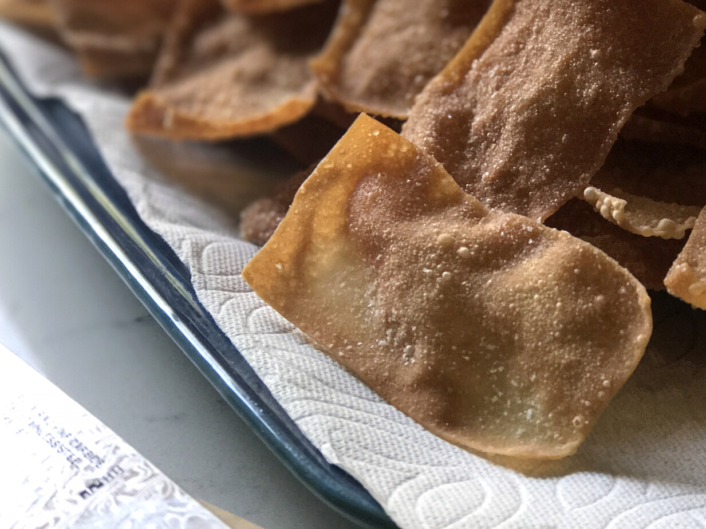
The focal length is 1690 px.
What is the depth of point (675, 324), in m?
0.34
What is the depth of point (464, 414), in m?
0.31
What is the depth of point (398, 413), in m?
0.32
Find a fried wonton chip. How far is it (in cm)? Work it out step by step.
Position in the image: (452, 301)
Opposite edges: (294, 206), (610, 396)
Size in pixels = √((610 - 294)² + (396 - 206)²) = 369 px
Physical size ≈ 7.0 cm
Depth = focal length × physical size / size in pixels = 1690 × 7.0 / 369 = 32.1 cm
